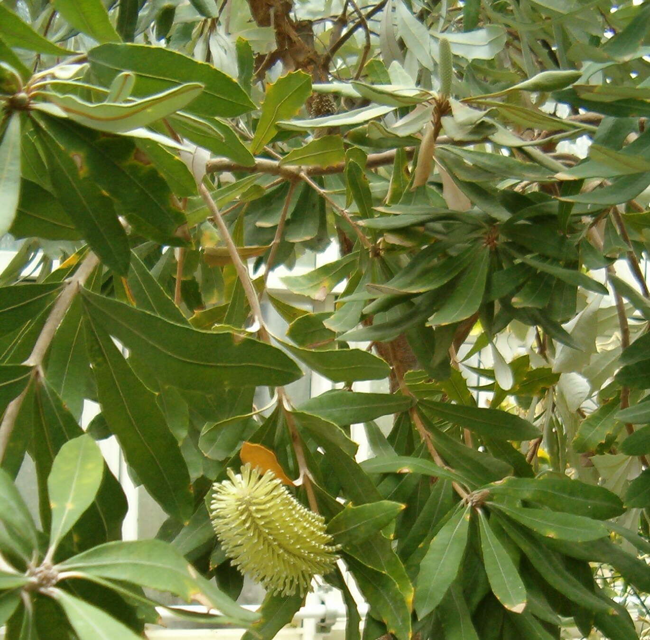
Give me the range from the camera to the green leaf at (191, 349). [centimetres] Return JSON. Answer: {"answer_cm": 71.8}
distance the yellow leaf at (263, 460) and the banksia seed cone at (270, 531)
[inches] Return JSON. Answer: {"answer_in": 2.1}
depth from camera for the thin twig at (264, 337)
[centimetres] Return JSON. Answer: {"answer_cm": 82.7}
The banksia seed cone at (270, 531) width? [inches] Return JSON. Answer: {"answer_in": 2.4}
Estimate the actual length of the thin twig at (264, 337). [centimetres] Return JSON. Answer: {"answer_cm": 26.0}
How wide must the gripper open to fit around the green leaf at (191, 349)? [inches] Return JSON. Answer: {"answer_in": 1.5}
